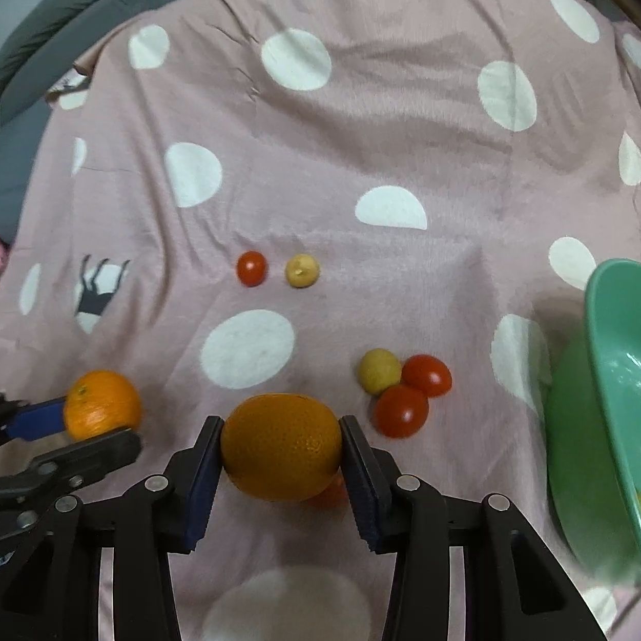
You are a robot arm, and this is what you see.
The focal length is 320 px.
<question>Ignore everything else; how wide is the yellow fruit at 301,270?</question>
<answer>To fit around the yellow fruit at 301,270, the fingers should spread 27 millimeters.</answer>
